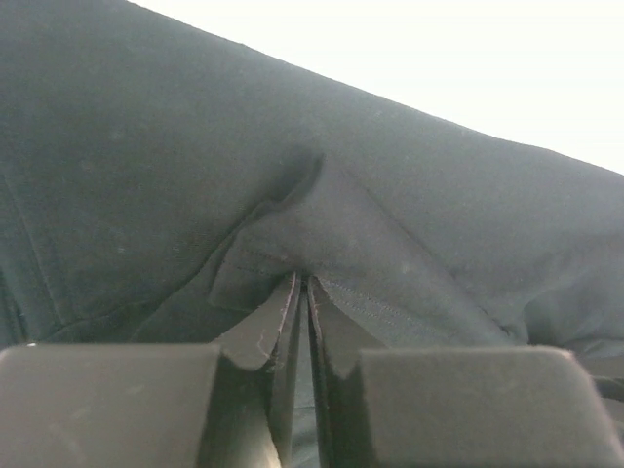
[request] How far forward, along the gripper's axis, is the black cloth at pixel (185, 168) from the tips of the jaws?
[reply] Estimated 1.1 cm.
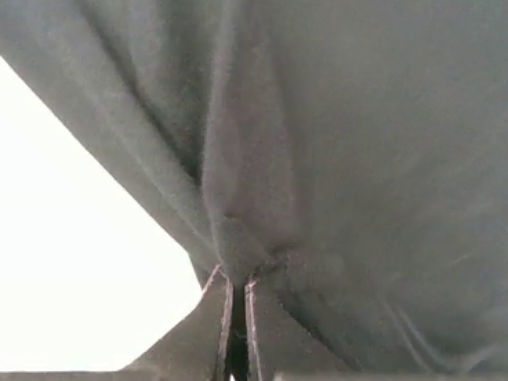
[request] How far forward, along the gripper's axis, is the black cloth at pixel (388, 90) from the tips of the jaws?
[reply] Estimated 6.3 cm.
